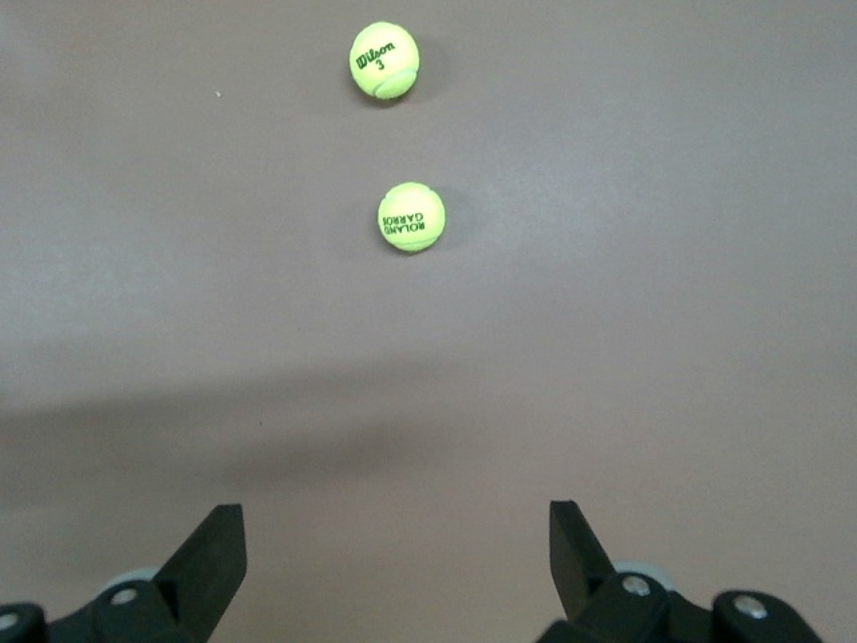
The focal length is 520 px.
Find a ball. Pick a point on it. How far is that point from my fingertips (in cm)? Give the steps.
Where the fingertips would meet: at (397, 512), depth: about 16.4 cm
Ball: at (384, 54), depth: about 48.8 cm
Ahead = object depth - fingertip depth = 48.8 - 16.4 = 32.4 cm
Right of the fingertips: about -3.4 cm
Down from the fingertips: about -31.5 cm
Straight-line distance = sqrt(ahead^2 + right^2 + down^2) = sqrt(32.4^2 + (-3.4)^2 + (-31.5)^2) = 45.3 cm
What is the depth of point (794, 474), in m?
0.57
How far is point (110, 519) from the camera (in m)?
0.60
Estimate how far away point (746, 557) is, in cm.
58.3
